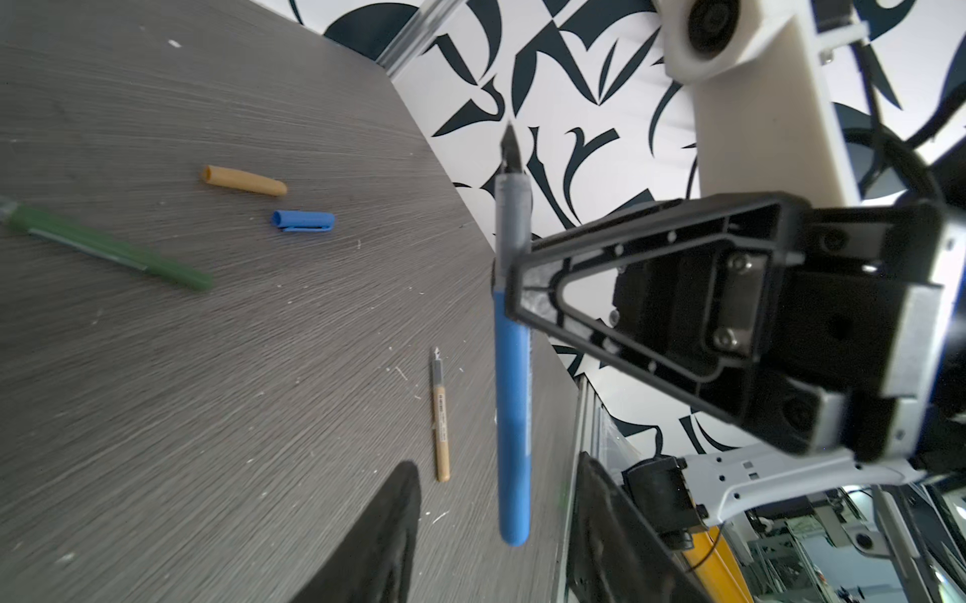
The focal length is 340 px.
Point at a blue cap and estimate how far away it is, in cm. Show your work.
Pixel: (303, 221)
Endpoints: (271, 220), (334, 222)
Apparent size = sqrt((334 - 271)**2 + (222 - 220)**2) = 63 px
Actual size ~ 5.3 cm
Distance = focal length * actual size / apparent size = 340 * 5.3 / 63 = 28.6 cm
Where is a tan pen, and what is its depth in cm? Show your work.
Pixel: (440, 417)
Endpoints: (436, 348), (444, 481)
Apparent size = sqrt((444 - 436)**2 + (481 - 348)**2) = 133 px
Actual size ~ 12.5 cm
Distance = focal length * actual size / apparent size = 340 * 12.5 / 133 = 32.0 cm
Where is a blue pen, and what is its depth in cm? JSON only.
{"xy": [512, 417], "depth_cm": 10.7}
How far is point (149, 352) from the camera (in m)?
0.183
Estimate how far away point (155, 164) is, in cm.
22.9
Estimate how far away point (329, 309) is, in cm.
28.9
